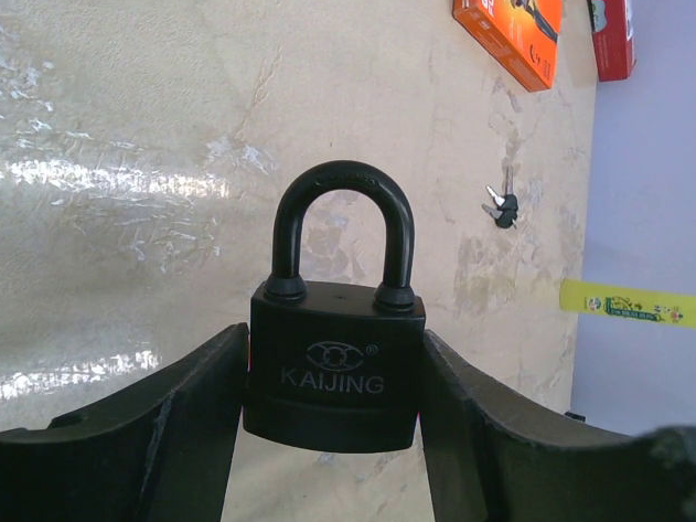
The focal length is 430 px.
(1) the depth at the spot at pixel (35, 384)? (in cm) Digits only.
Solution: 18.0
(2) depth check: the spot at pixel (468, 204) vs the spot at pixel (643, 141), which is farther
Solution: spot at pixel (643, 141)
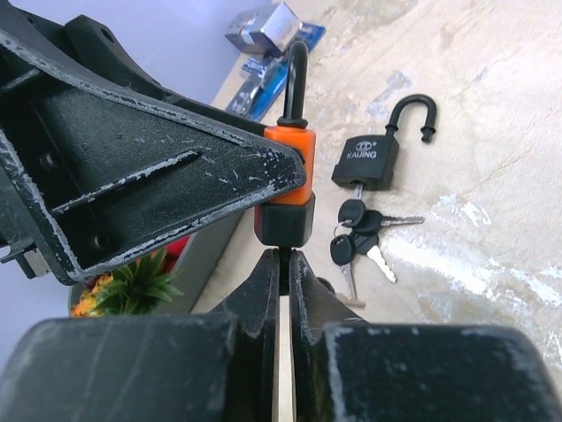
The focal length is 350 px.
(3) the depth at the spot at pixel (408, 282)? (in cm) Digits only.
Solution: 28.1
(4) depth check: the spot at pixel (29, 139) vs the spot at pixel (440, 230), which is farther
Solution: spot at pixel (440, 230)
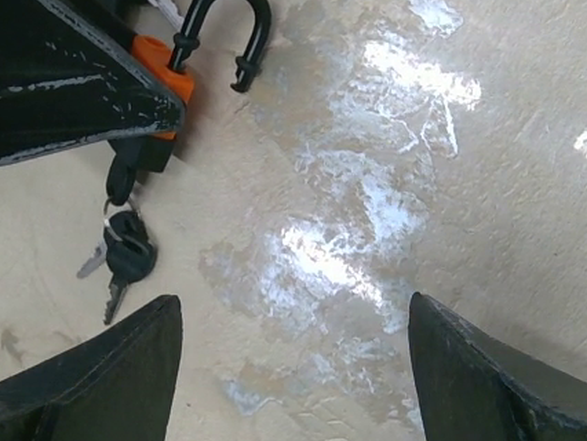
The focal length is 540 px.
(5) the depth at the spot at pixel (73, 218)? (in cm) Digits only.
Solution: 28.0
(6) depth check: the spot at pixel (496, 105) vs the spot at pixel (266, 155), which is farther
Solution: spot at pixel (266, 155)
